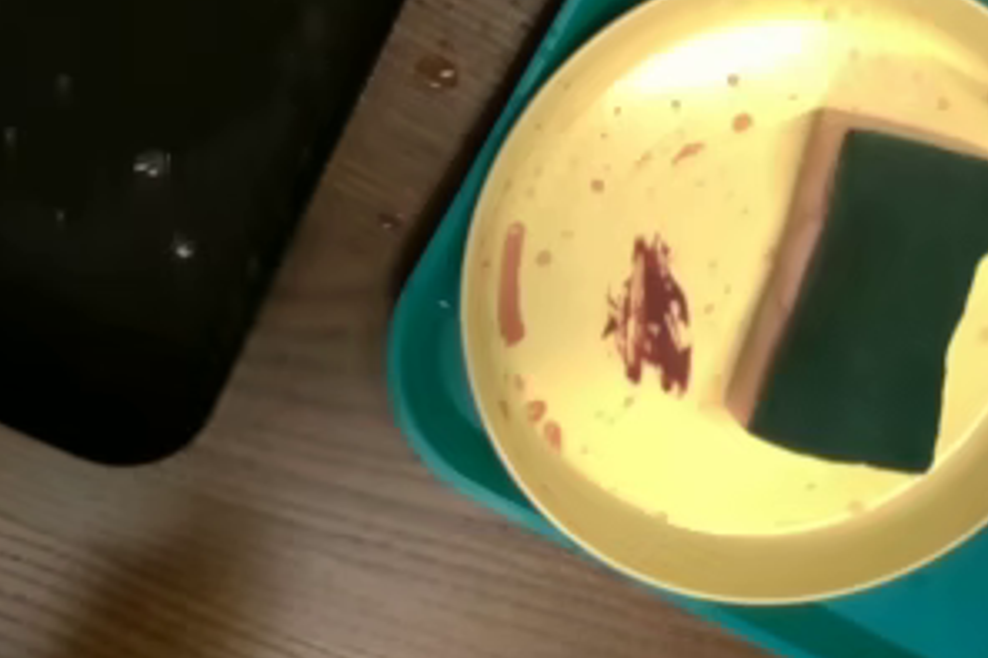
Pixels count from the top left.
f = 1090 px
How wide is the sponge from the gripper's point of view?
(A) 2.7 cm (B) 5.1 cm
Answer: (B) 5.1 cm
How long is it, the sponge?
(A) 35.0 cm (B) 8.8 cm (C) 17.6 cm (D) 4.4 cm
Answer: (B) 8.8 cm
